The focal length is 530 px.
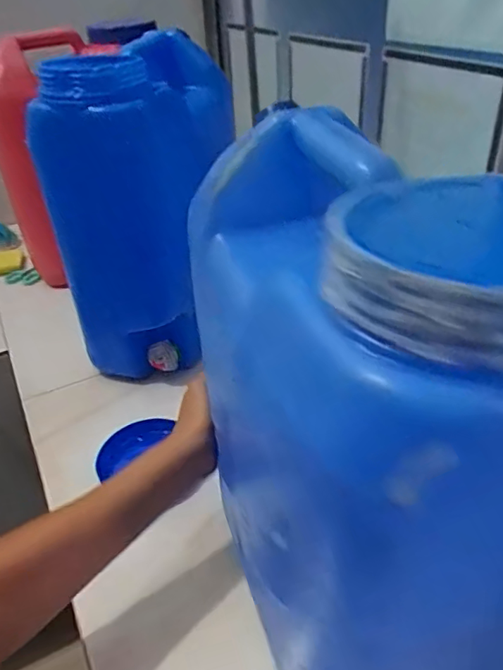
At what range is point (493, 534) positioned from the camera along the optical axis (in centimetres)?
26.1

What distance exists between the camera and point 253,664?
17.79 inches

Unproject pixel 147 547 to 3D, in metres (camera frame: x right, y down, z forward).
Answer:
(-0.117, 0.239, 0.597)

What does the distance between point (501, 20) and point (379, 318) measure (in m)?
0.633

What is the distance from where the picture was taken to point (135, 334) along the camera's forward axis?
74.9 cm

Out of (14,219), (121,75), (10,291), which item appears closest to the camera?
(121,75)

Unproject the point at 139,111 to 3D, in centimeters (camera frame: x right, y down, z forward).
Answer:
(-12.3, -24.6, 58.4)

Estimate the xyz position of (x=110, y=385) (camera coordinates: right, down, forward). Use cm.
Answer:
(-20.5, 7.3, 77.4)

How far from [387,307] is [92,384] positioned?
66.4cm

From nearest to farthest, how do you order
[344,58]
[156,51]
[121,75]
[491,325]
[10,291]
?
1. [491,325]
2. [121,75]
3. [156,51]
4. [344,58]
5. [10,291]

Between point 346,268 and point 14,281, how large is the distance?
0.968m

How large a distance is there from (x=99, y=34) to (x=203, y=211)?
58.2 centimetres

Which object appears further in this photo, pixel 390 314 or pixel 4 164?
pixel 4 164

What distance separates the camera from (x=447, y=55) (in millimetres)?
658

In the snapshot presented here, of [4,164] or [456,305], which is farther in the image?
[4,164]

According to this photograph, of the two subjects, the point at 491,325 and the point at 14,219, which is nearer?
the point at 491,325

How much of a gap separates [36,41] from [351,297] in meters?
0.866

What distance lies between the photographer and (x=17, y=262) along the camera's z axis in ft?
3.655

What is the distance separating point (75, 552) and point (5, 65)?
0.735 metres

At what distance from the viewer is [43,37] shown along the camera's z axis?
0.821 m

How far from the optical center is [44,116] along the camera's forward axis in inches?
23.34

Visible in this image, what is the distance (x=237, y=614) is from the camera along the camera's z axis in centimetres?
48.0

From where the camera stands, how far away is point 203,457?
489mm
